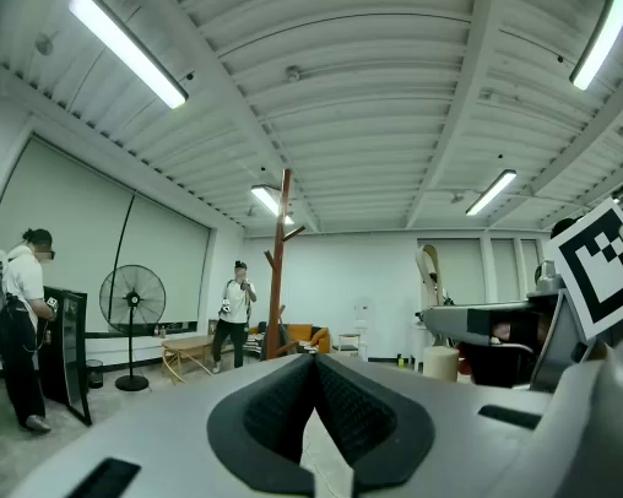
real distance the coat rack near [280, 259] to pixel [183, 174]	3.88 m
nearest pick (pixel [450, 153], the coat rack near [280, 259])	the coat rack near [280, 259]
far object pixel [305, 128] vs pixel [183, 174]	pixel [183, 174]
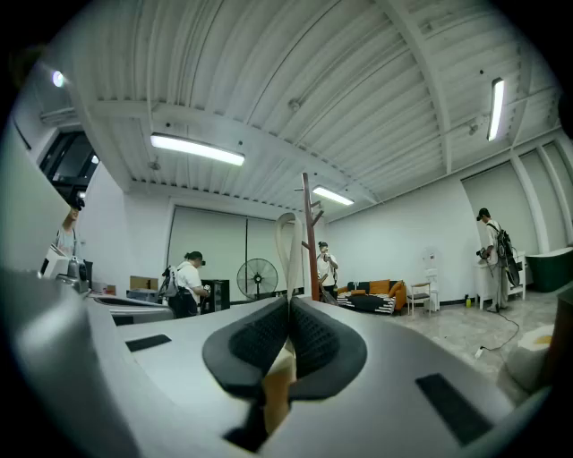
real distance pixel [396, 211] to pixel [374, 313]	3.17 m
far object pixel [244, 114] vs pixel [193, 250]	pixel [193, 250]
